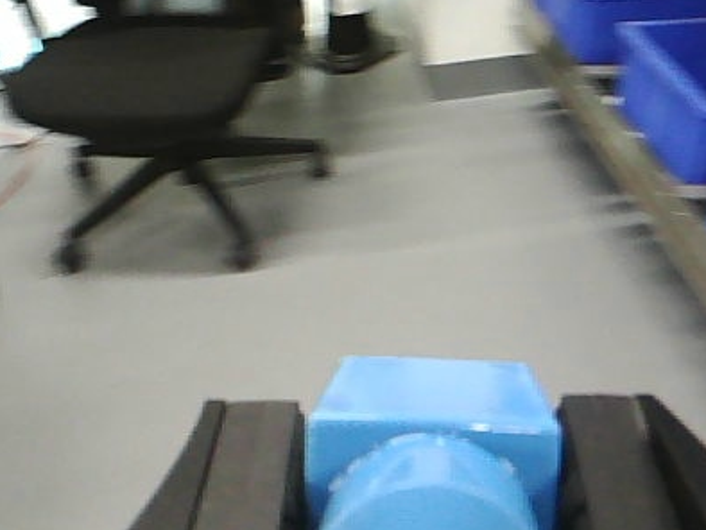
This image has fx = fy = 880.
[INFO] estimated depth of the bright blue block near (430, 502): 0.10 meters
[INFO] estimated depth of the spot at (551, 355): 1.67 meters
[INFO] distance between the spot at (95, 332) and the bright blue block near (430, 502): 1.81 meters
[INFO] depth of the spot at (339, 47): 2.66 meters
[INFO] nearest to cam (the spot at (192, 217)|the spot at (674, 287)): The spot at (674, 287)
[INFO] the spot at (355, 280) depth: 1.88 meters
